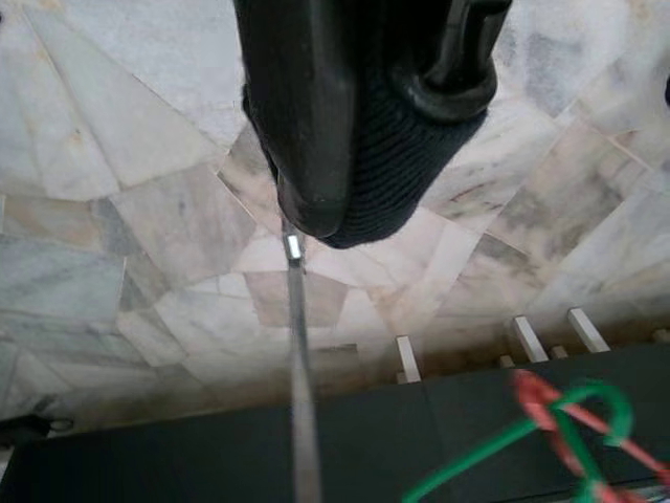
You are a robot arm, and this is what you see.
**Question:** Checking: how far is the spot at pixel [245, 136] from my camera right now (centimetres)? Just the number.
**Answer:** 82.9

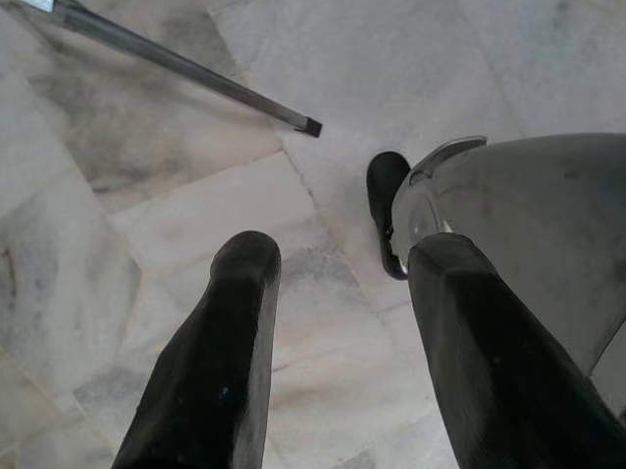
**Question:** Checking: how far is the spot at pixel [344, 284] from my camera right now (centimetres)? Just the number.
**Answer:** 60.3

